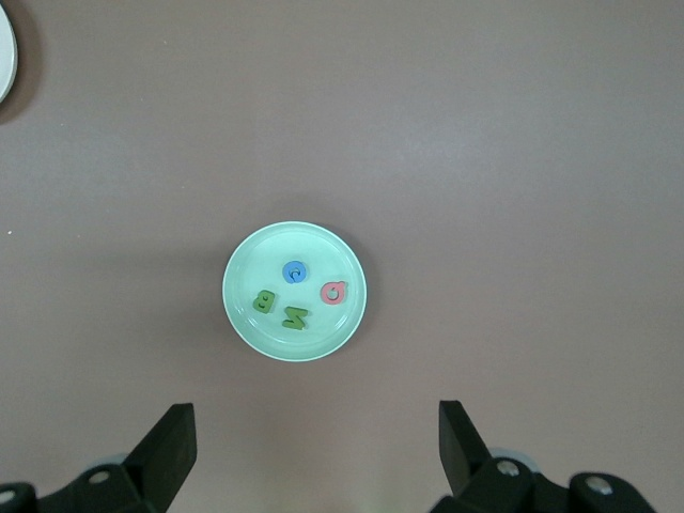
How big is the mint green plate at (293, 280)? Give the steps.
True span ≈ 19.8 cm
Edge pixels: (222, 291), (366, 291)
Span in pixels = 366 − 222 = 144 px
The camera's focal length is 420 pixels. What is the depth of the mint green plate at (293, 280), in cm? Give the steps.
Distance = focal length × true span ÷ span in pixels = 420 × 19.8 ÷ 144 = 57.8 cm
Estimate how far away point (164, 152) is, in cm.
57.2
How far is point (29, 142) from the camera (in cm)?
57.6
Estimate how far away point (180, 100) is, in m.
0.562
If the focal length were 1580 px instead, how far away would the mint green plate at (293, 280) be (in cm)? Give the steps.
Distance = focal length × true span ÷ span in pixels = 1580 × 19.8 ÷ 144 = 217.2 cm
